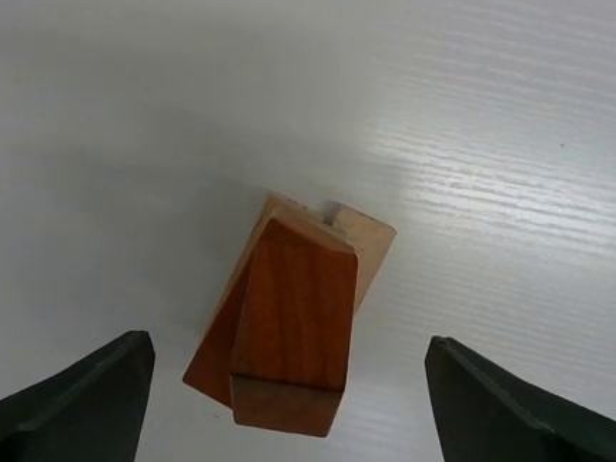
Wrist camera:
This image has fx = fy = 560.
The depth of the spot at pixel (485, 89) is 22.7 cm.
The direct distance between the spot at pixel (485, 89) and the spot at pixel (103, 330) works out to 19.2 cm.
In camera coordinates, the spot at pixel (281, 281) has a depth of 16.5 cm.
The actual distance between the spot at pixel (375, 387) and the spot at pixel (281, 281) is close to 10.6 cm.
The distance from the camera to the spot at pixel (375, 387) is 24.7 cm.
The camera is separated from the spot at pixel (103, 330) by 24.7 cm.
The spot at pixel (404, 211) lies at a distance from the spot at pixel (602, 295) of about 9.2 cm.
